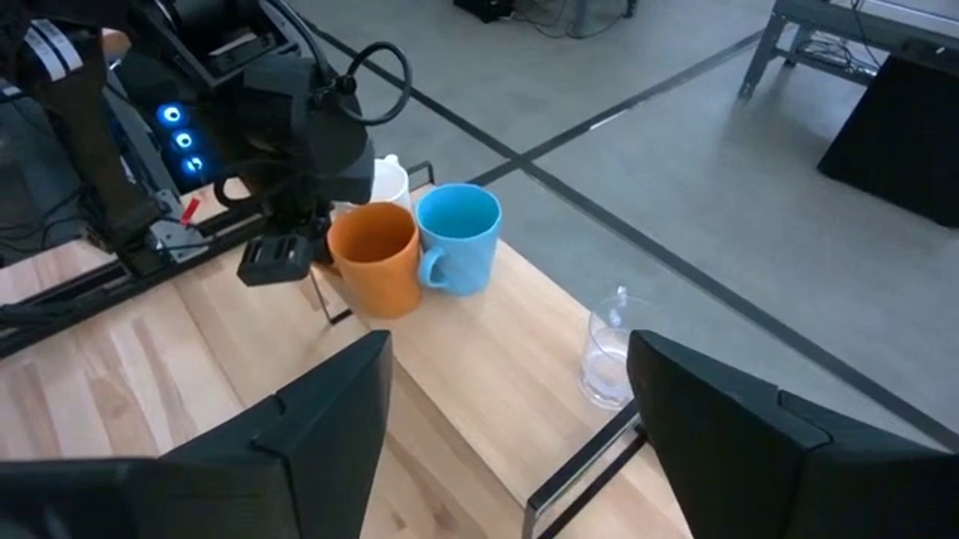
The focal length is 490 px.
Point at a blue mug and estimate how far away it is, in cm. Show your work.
Position in the image: (457, 210)
Opposite edges: (458, 184), (458, 294)
Span in pixels = 294 − 184 = 110 px
True span ≈ 11.7 cm
Depth = focal length × true span / span in pixels = 490 × 11.7 / 110 = 52.1 cm
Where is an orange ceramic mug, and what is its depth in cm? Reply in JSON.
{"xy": [375, 234], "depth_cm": 52.2}
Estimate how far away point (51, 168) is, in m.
1.97
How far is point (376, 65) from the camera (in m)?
3.06
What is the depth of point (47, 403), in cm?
61.0
